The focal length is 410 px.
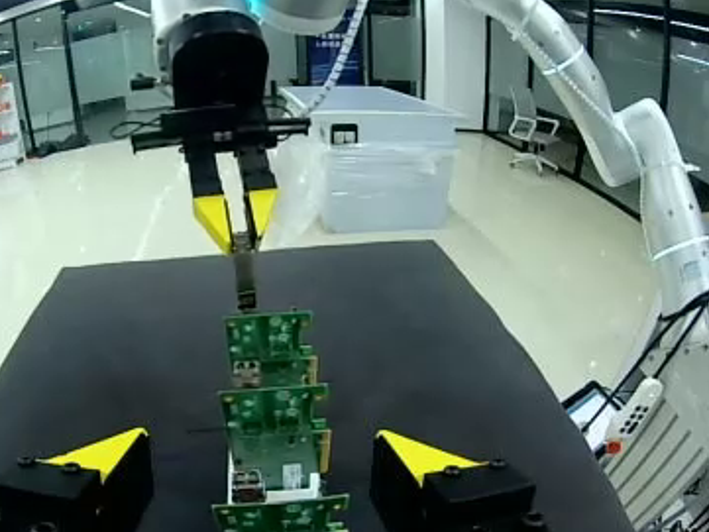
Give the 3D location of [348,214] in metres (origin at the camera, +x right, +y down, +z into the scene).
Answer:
(-0.032, -0.306, 2.480)

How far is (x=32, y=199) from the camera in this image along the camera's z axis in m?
3.147

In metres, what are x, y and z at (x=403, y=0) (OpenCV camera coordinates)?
(0.853, -3.639, 4.872)

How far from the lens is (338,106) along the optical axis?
8.092 feet

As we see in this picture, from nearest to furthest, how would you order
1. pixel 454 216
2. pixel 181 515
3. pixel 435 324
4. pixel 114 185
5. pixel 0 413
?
pixel 181 515 < pixel 0 413 < pixel 435 324 < pixel 454 216 < pixel 114 185

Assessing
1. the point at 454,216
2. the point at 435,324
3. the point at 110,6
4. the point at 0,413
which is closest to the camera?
the point at 0,413

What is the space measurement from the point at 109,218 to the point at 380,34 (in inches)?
165.44

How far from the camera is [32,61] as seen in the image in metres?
3.957

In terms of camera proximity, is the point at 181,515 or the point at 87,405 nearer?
the point at 181,515

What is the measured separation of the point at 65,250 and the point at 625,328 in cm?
348.9

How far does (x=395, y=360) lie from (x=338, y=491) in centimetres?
19.3

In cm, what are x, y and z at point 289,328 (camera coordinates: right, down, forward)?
(-4.8, 4.7, 30.4)

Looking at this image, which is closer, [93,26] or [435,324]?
[435,324]

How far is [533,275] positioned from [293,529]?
2454mm

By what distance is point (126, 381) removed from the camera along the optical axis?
408mm

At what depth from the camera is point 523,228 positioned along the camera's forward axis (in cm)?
298.1

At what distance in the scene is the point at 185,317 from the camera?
52.7 centimetres

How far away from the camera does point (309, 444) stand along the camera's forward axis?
0.859 feet

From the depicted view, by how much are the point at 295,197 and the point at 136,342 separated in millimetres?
2389

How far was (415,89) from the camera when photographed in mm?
5401

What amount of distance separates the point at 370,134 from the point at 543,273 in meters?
1.335

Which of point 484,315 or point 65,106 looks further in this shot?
point 65,106

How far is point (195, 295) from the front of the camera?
0.577 meters
